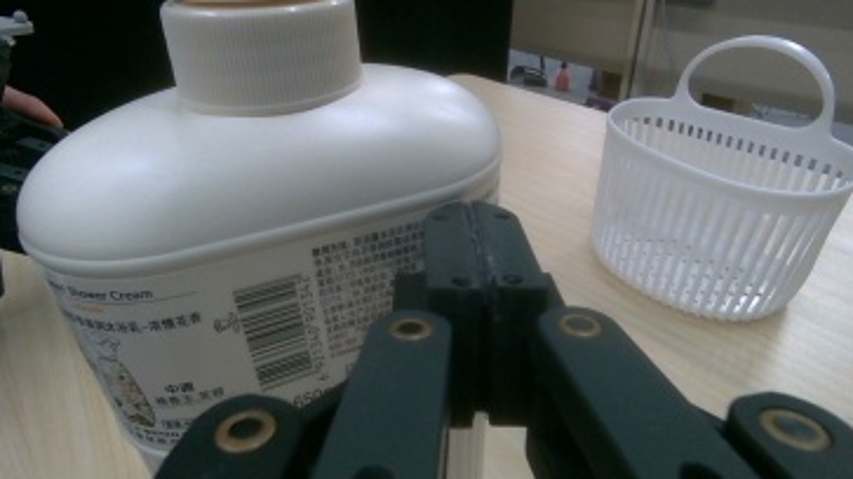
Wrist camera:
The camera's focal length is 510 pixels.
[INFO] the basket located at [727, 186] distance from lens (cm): 24.6
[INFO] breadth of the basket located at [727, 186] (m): 0.135
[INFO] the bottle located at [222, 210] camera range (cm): 9.3
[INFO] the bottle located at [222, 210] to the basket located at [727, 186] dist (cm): 24.1
